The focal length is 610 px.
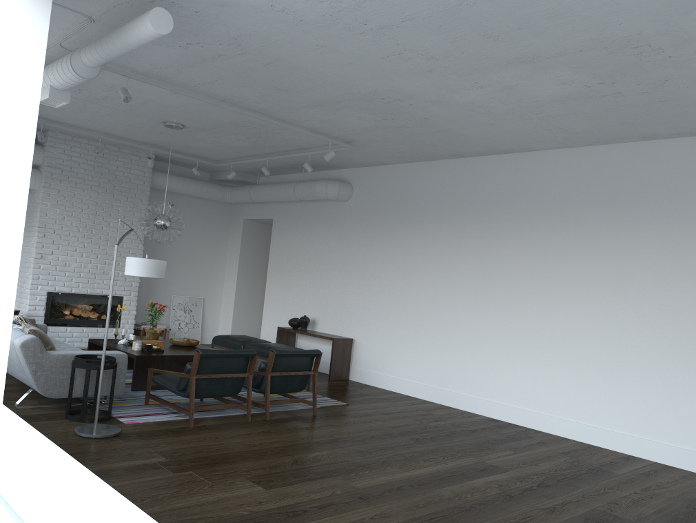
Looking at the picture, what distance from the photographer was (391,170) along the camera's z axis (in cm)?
895

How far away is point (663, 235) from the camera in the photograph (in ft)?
20.2

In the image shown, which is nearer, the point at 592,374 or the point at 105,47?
the point at 105,47

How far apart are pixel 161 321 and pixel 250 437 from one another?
620 cm

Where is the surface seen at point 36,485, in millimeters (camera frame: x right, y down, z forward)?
(-1107, 795, 2172)

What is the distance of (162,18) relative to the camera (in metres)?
3.70

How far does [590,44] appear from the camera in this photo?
420cm

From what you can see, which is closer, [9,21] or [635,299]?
[9,21]

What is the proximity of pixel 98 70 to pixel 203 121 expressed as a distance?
9.64 feet

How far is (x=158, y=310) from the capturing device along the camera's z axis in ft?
25.4

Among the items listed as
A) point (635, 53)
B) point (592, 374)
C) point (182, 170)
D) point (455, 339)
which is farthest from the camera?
point (182, 170)

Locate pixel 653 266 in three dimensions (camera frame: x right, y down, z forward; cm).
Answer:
(310, 5, 620)

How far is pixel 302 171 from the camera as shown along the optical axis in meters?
10.3

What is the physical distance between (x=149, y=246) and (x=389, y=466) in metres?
7.25

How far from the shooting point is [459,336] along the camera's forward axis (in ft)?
25.6

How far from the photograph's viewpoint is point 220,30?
4632 mm

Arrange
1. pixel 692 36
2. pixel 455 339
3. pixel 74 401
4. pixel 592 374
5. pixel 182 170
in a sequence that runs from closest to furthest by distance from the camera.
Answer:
pixel 692 36
pixel 74 401
pixel 592 374
pixel 455 339
pixel 182 170

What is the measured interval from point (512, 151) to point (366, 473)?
14.6 feet

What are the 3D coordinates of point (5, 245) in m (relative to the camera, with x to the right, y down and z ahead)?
(-1.81, -0.08, 3.23)

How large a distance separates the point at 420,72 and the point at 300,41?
1.05 m

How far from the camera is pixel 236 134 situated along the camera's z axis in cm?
805

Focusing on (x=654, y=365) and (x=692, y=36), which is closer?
(x=692, y=36)

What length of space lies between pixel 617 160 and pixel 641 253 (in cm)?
105
